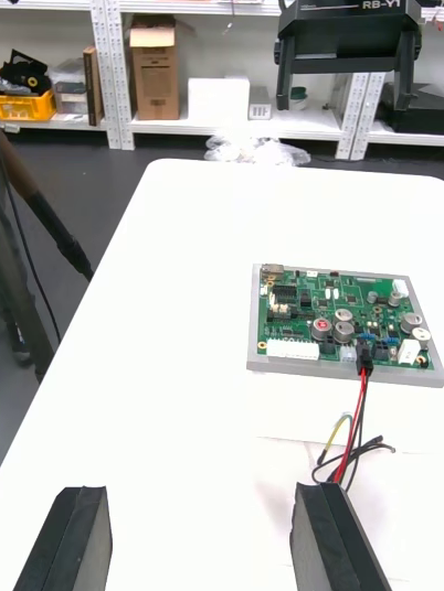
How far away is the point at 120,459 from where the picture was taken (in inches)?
20.22

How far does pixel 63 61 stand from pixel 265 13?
1.207 metres

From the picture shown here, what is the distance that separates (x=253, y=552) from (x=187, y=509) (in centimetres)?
8.3

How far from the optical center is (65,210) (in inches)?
82.85

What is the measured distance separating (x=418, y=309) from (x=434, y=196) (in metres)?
0.613

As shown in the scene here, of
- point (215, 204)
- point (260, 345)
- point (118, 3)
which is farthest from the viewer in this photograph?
point (118, 3)

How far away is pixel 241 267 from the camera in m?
0.790

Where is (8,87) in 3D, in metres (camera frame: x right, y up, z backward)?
(-1.216, 1.187, -2.436)

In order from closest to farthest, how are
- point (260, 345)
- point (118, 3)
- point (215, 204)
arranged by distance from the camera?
point (260, 345) → point (215, 204) → point (118, 3)

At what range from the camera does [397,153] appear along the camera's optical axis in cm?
269.0

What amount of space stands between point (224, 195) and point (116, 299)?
15.41 inches

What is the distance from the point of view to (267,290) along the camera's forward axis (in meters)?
0.522

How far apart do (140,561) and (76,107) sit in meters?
2.650

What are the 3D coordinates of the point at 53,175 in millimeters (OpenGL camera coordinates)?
(-921, 656, -2351)

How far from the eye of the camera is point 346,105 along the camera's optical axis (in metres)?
2.505

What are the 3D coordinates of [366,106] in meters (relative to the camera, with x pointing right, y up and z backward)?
(0.809, 1.066, -2.457)

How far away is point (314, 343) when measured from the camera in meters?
0.460

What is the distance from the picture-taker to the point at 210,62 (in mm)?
2606

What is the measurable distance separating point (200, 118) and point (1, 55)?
1224 millimetres

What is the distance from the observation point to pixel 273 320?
487mm

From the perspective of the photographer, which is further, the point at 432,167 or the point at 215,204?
the point at 432,167

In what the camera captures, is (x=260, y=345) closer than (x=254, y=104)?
Yes

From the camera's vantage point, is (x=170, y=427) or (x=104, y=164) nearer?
(x=170, y=427)
